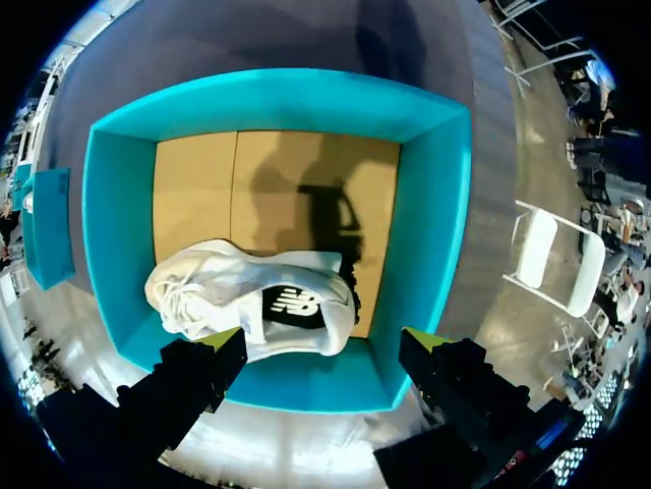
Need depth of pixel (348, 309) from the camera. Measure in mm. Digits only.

189

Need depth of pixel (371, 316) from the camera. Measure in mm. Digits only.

299

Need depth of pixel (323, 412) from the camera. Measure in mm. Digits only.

178

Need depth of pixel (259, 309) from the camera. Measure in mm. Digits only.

182

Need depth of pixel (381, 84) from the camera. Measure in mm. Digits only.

108

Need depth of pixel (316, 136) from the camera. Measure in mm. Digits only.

239

